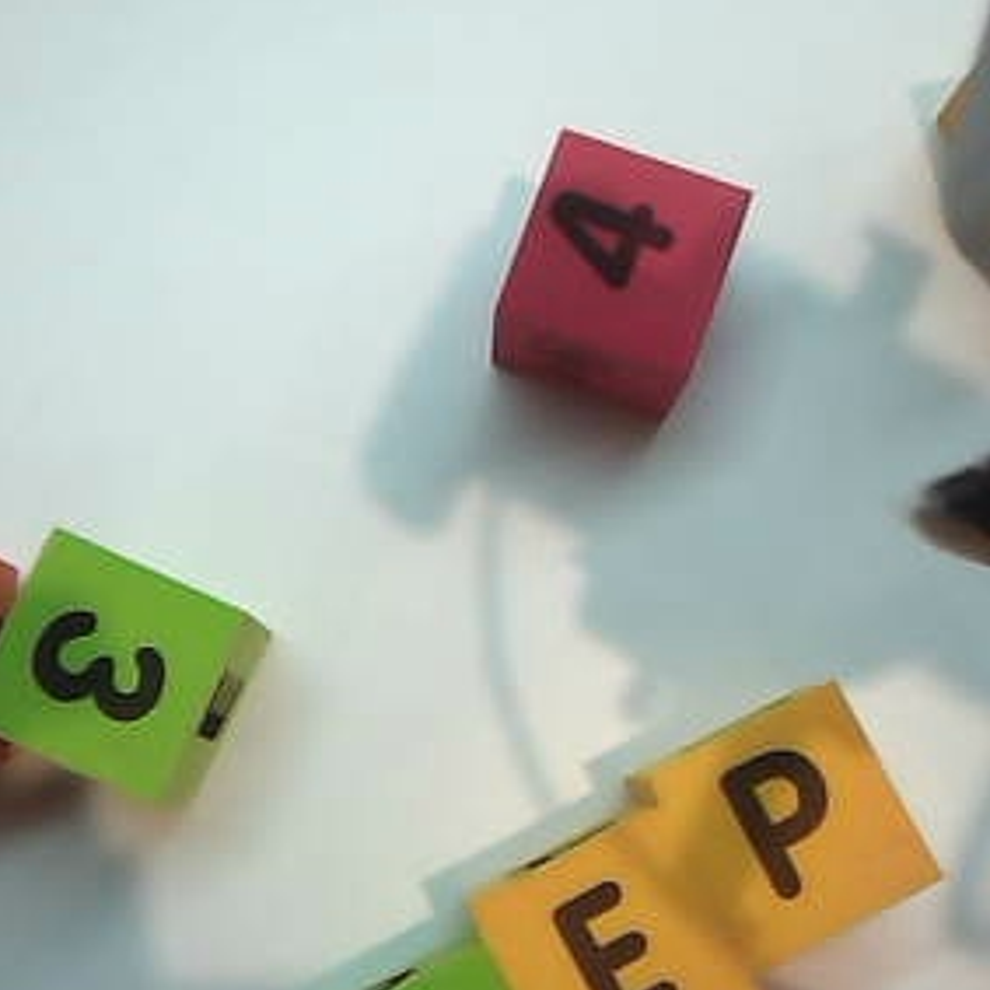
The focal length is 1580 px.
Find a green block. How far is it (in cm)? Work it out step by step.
Position in the image: (120, 669)
Opposite edges: (73, 766), (158, 574)
Size in pixels = √((158 − 73)² + (766 − 574)²) = 210 px
Physical size ≈ 4.7 cm
Distance = focal length × physical size ÷ size in pixels = 1580 × 4.7 ÷ 210 = 35.4 cm
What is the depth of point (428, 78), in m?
0.451
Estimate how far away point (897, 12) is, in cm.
45.6
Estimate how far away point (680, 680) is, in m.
0.417
